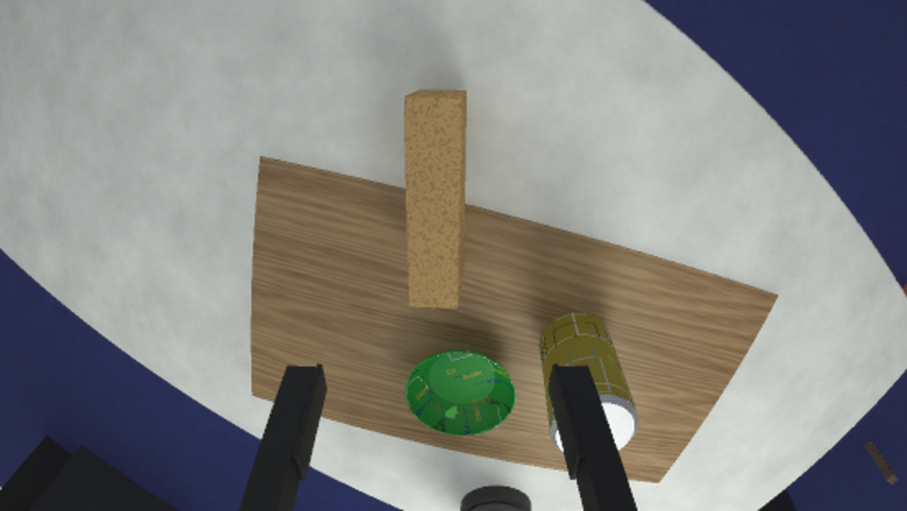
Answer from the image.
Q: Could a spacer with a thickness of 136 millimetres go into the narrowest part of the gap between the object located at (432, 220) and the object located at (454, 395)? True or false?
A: false
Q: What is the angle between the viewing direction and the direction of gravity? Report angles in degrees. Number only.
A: 24
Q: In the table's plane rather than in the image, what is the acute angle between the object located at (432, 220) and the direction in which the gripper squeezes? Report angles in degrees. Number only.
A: 90
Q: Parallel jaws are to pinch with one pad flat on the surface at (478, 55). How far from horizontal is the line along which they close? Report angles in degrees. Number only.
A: 90
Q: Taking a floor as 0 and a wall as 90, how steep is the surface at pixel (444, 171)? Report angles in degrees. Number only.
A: 0
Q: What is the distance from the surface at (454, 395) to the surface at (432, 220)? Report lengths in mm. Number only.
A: 212
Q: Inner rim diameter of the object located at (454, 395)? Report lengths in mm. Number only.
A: 100
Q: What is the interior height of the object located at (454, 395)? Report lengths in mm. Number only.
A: 26
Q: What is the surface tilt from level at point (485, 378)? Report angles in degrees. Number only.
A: 2
